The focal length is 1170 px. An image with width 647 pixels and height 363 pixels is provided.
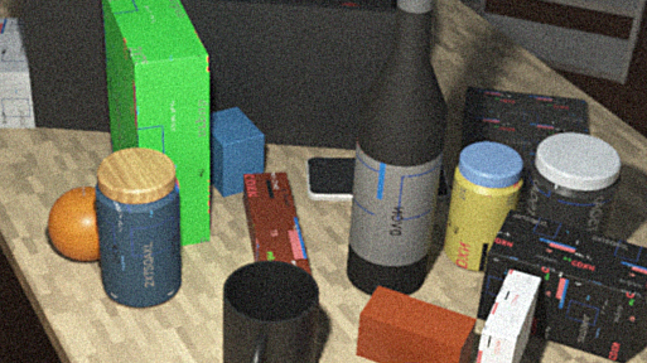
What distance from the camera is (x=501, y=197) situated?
107.3 cm

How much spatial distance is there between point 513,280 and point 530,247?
0.04m

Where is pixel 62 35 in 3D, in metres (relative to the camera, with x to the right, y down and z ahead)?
(-0.274, -0.153, 1.227)

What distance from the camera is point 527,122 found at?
1.33m

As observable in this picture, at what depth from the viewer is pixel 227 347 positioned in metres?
0.96

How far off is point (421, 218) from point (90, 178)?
0.38m

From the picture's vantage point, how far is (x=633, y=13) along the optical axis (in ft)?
8.81

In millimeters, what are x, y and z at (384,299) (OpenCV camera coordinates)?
(53, 102, 1016)

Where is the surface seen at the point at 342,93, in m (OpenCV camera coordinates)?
(0.020, -0.093, 1.250)

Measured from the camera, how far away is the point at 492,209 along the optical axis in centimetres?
108.0

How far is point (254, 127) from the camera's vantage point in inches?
47.12

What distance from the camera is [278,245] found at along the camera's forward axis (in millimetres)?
1090

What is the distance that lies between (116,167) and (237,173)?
0.682 feet

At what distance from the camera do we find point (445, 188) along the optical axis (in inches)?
48.30

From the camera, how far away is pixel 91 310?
41.57 inches
